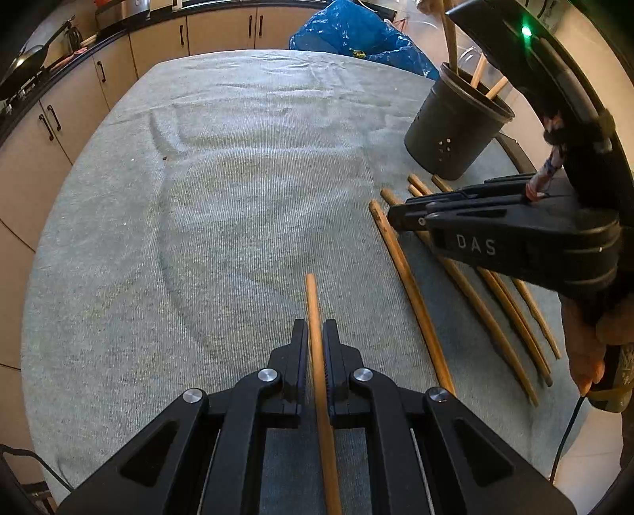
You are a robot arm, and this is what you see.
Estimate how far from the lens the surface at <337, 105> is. Approximately 9.3 in
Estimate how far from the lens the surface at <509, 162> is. Approximately 11.3 in
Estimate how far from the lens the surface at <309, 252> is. Approximately 5.9 in
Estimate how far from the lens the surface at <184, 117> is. Approximately 7.5 in
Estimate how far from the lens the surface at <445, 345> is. Approximately 5.5 in
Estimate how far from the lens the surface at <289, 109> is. Approximately 8.5 in
